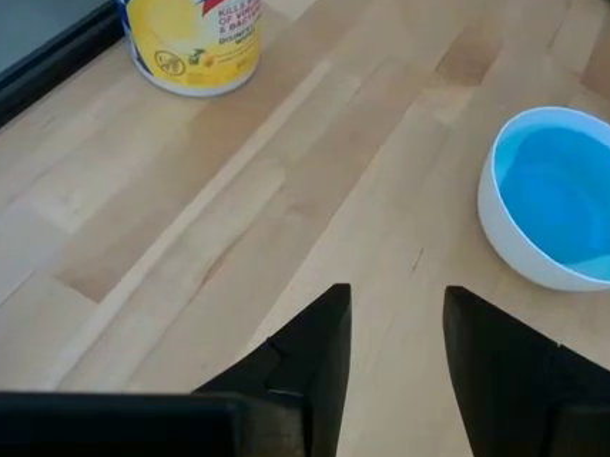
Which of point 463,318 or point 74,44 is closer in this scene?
point 463,318

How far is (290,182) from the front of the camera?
36.6 centimetres

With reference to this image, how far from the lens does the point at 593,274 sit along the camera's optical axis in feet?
1.079

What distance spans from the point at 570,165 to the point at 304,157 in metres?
0.231

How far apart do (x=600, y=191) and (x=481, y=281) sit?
0.141 metres

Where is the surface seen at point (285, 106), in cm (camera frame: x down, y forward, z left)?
(-10.5, 40.0, 1.5)

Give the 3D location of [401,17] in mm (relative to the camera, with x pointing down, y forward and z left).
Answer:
(-223, 476, -102)

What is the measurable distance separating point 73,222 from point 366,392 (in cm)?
22.8

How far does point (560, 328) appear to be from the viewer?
0.340m

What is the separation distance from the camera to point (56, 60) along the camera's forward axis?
373 millimetres

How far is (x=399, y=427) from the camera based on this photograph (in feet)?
0.965

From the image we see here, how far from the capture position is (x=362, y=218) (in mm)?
360

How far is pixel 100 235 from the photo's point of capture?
0.328 meters

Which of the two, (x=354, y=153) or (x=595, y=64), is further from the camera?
(x=595, y=64)

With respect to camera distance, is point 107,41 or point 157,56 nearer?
point 157,56

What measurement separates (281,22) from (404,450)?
0.384 m

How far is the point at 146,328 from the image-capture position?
0.304m
